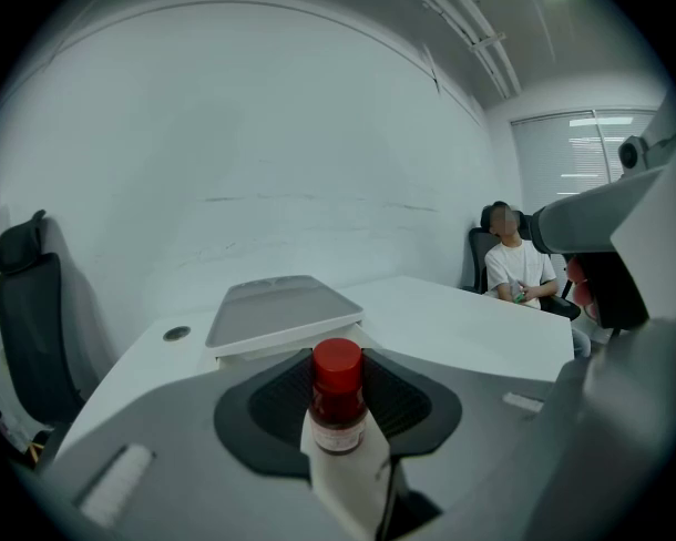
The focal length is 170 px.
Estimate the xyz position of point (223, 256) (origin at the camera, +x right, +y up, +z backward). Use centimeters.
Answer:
(-31.8, 3.9, -41.1)

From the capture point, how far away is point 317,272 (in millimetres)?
552

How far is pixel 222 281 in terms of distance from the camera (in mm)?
419

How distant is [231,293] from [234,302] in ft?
0.19

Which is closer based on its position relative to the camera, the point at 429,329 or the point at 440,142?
the point at 429,329

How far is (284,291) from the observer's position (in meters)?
0.31

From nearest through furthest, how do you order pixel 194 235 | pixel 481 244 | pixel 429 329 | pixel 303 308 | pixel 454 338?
pixel 303 308 < pixel 454 338 < pixel 429 329 < pixel 194 235 < pixel 481 244

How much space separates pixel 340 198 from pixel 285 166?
20.8 centimetres

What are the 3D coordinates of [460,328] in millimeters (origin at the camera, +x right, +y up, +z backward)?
(244, -116, -280)

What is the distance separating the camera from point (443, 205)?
0.84 metres

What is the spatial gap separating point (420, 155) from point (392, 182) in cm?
29.2

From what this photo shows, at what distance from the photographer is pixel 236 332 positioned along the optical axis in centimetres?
16.8

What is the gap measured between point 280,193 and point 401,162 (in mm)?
558

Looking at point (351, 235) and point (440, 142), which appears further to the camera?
point (440, 142)

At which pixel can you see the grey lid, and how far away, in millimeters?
[279, 312], 220 millimeters

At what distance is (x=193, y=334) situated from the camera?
28.8 centimetres

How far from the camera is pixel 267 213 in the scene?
1.472 ft

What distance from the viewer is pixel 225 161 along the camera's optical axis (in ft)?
1.19

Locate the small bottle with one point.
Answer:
(339, 401)
